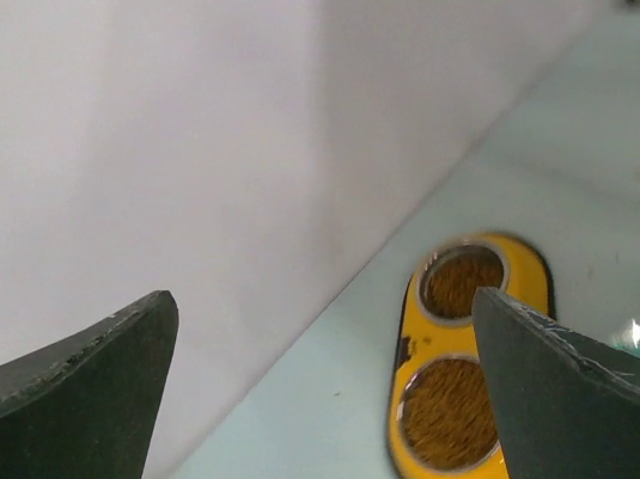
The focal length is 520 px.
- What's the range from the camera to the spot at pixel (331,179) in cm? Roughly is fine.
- 78 cm
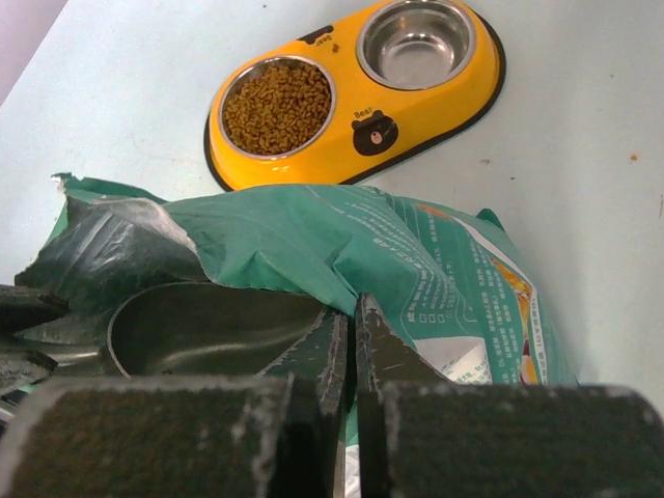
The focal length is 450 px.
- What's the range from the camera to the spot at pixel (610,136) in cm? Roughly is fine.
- 47 cm
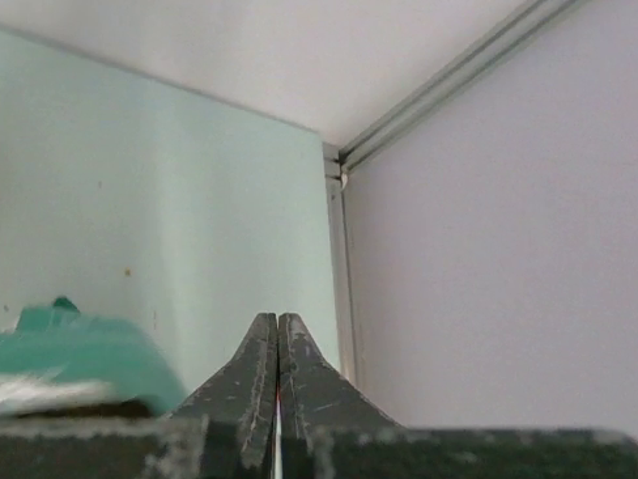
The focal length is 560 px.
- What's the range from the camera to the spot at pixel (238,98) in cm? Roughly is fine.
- 76 cm
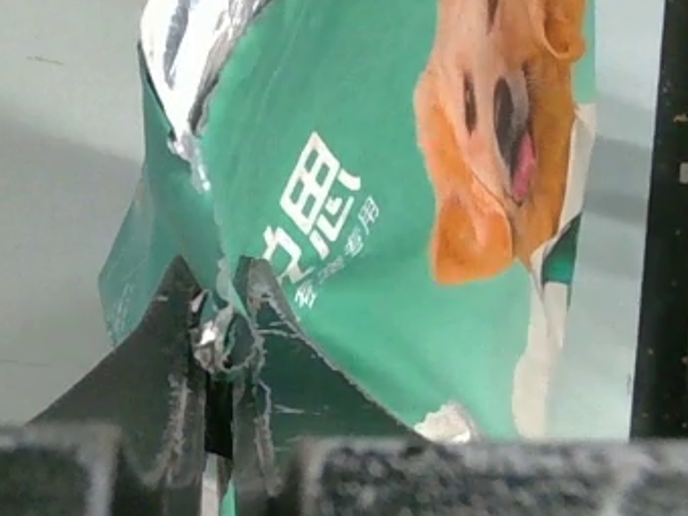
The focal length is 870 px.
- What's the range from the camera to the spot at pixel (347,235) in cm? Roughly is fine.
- 18 cm
